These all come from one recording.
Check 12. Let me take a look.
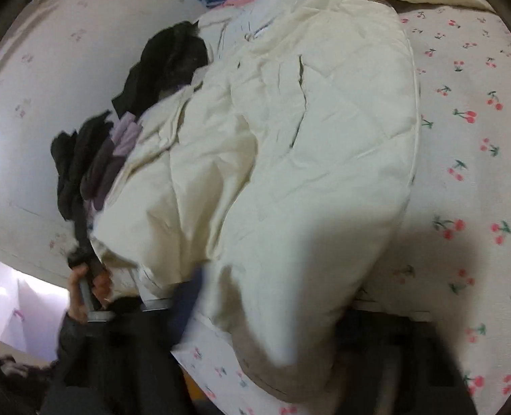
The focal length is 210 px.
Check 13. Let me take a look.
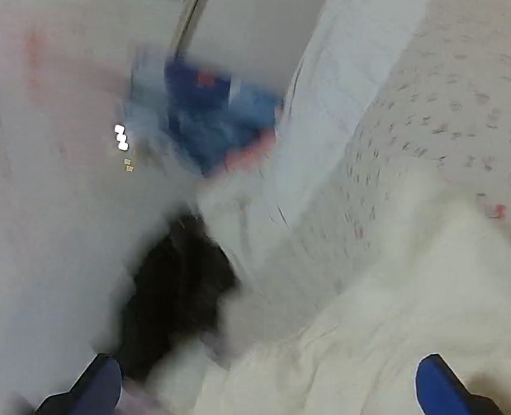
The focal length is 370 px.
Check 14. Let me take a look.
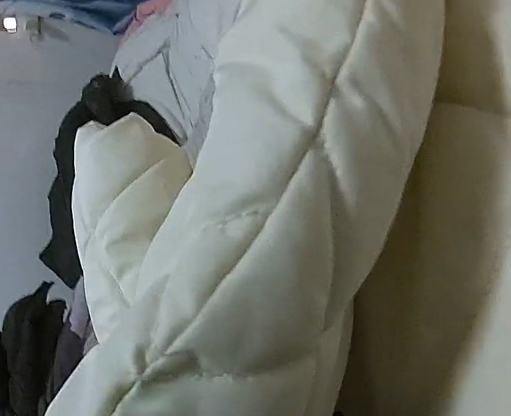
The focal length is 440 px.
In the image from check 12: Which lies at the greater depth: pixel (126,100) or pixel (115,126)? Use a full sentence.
For pixel (126,100) versus pixel (115,126), the deeper object is pixel (126,100).
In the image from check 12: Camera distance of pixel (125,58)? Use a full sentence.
Pixel (125,58) lies at roughly 82.3 centimeters from the camera.
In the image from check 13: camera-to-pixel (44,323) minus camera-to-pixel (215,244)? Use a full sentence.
Behind pixel (215,244), at a greater camera distance, sits pixel (44,323), by 14.8 centimeters.
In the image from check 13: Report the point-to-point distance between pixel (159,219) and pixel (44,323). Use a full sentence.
distance from pixel (159,219) to pixel (44,323) is roughly 62.6 centimeters
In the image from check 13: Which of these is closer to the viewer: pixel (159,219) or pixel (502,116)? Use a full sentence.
From the camera's viewpoint, the closer of pixel (159,219) and pixel (502,116) is pixel (502,116).
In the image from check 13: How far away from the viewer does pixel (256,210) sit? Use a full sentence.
Pixel (256,210) lies at roughly 89.9 centimeters from the camera.
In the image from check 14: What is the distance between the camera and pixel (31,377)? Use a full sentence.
Pixel (31,377) sits 68.2 centimeters from the camera.
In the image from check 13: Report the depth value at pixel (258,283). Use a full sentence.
Measured from the camera, pixel (258,283) is 79.5 centimeters away.
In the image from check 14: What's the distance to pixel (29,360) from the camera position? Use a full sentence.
The camera sees pixel (29,360) at a depth of 69.2 centimeters.
